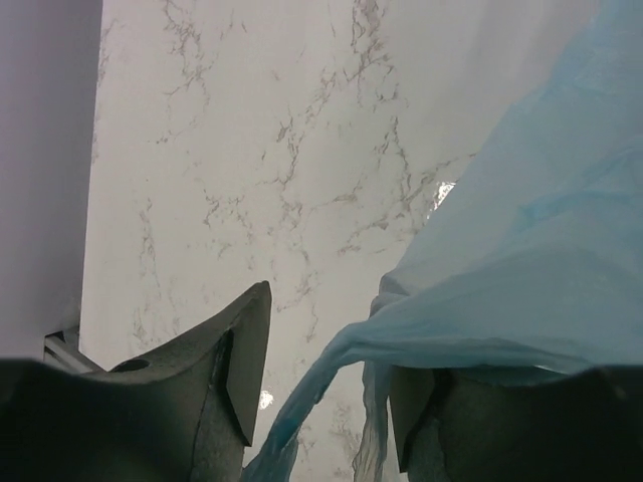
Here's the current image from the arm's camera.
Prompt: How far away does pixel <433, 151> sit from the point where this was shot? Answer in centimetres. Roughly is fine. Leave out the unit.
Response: 23

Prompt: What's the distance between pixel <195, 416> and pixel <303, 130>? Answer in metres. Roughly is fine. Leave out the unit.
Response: 0.23

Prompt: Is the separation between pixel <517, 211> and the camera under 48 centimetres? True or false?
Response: true

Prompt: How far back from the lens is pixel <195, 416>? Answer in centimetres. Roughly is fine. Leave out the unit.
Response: 7

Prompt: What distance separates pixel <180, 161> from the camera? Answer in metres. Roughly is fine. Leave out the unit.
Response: 0.33

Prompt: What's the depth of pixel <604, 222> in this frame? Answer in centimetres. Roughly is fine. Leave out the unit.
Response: 18

